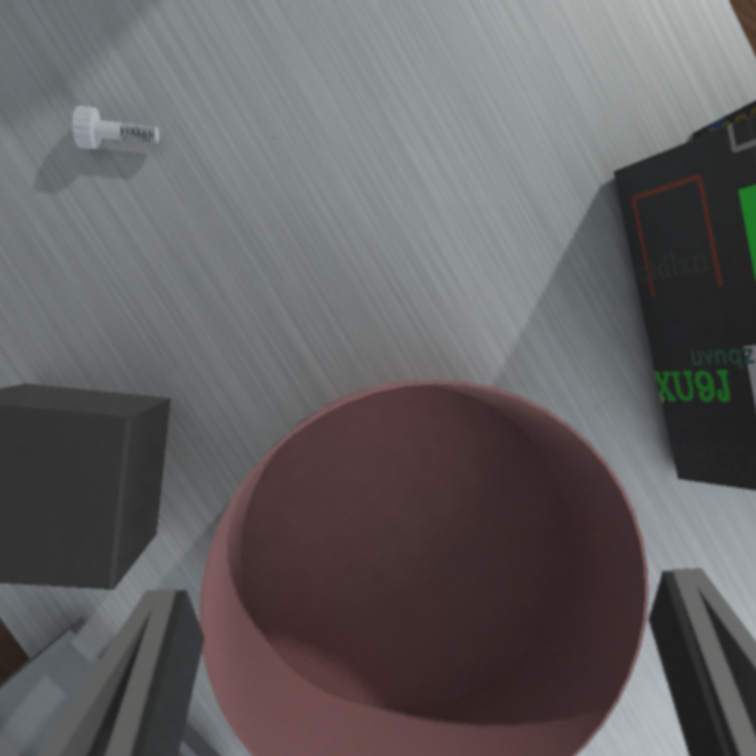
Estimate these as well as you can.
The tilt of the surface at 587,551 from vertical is 5°.
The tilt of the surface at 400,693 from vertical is 90°.
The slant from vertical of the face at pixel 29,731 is 90°.
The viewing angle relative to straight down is 6°.
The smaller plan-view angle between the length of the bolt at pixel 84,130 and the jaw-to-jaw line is 6°.
